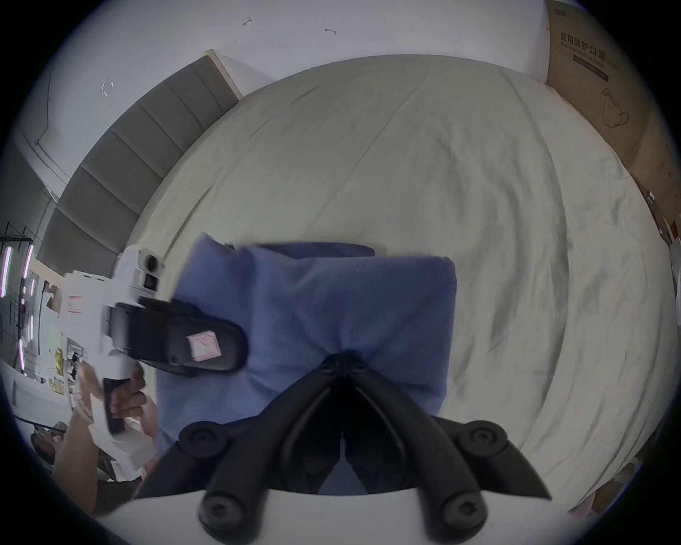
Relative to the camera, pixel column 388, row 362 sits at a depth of 4 in.
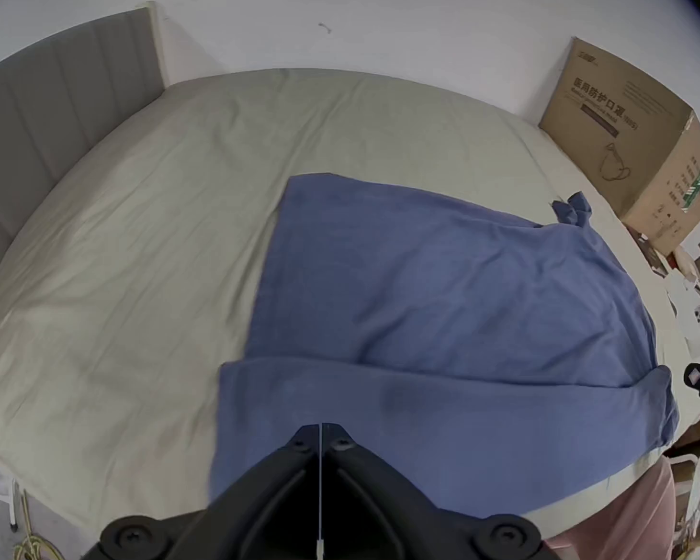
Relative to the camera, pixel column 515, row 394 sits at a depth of 8 in.
